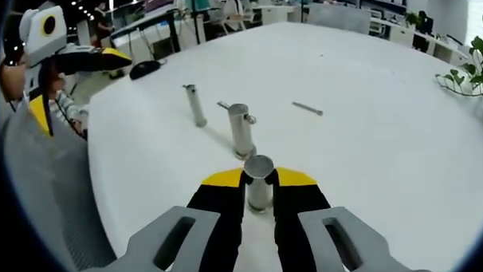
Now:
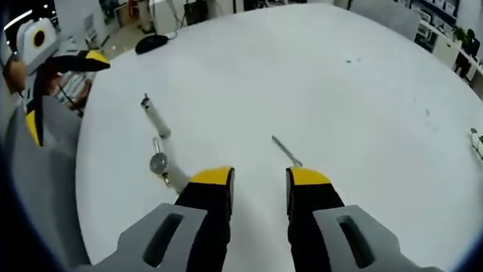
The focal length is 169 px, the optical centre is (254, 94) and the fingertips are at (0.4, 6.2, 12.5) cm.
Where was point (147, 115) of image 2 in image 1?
[190, 102]
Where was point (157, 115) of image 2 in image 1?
[198, 101]
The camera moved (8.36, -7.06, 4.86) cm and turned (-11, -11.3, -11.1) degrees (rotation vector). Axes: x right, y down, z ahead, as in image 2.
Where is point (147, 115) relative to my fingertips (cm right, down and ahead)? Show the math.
Same point in image 1: (190, 102)
Lens distortion: too large to triangulate
Depth ≈ 16.9 cm
Right of the camera ≈ -12.6 cm
Down from the camera ≈ 2.5 cm
From the fingertips = (right, down, depth) − fingertips = (-12.6, 2.5, 16.9) − (0.4, 6.2, 12.5) = (-13.0, -3.7, 4.4) cm
If I closed now, would that point be between the fingertips? no
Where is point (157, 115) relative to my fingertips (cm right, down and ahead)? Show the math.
Same point in image 1: (198, 101)
Lens distortion: too large to triangulate
Depth ≈ 17.8 cm
Right of the camera ≈ -11.7 cm
Down from the camera ≈ 2.5 cm
From the fingertips = (right, down, depth) − fingertips = (-11.7, 2.5, 17.8) − (0.4, 6.2, 12.5) = (-12.1, -3.7, 5.3) cm
If I closed now, would that point be between the fingertips? no
